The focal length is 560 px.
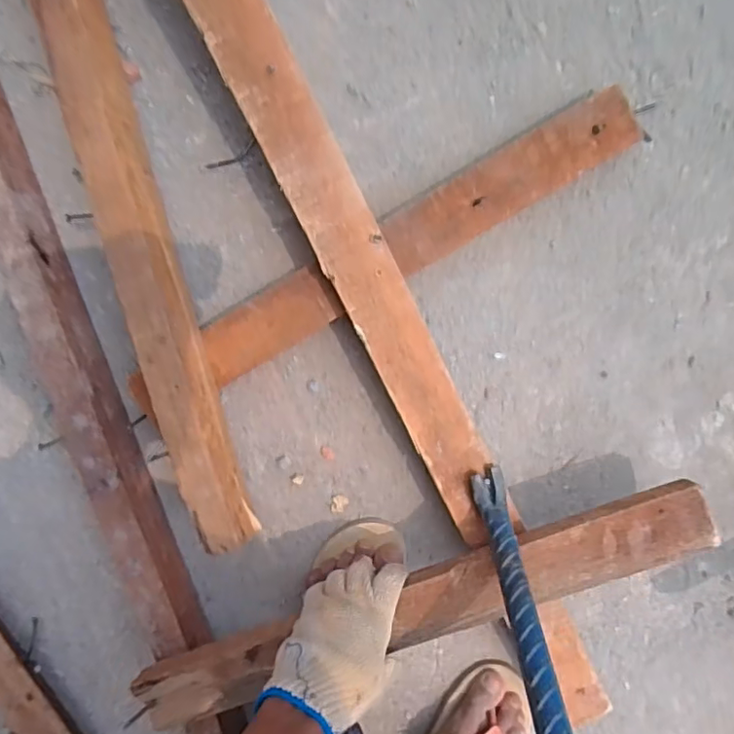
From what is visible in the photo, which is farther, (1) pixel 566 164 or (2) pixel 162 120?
(2) pixel 162 120

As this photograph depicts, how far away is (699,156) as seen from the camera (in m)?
0.503

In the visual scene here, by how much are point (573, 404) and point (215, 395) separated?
13.55 inches

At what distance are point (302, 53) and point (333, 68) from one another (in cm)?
3.2

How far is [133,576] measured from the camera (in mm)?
539

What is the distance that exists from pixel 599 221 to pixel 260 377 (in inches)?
14.02

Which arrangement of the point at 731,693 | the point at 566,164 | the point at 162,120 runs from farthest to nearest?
the point at 731,693 > the point at 162,120 > the point at 566,164

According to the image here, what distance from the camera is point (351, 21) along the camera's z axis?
0.503m

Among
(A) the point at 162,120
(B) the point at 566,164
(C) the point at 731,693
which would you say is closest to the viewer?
(B) the point at 566,164

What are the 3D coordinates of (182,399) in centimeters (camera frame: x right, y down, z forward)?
(-15.6, 2.7, 47.3)

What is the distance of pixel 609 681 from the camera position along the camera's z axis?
592 millimetres

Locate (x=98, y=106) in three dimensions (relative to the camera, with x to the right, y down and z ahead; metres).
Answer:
(-0.214, -0.208, 0.447)

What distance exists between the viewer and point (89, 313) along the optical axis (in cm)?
55.6

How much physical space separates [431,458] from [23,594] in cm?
48.7

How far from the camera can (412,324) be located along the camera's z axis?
0.478 m

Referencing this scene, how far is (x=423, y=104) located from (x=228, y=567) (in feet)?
1.659

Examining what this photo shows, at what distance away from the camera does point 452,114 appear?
0.513 metres

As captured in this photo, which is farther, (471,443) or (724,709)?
(724,709)

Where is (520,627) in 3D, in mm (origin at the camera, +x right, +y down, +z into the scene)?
(111, 188, 406)

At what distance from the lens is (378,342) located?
48.1cm

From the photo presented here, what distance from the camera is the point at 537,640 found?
397 mm

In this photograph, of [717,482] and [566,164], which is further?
[717,482]

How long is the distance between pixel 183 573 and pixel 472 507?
30.1cm
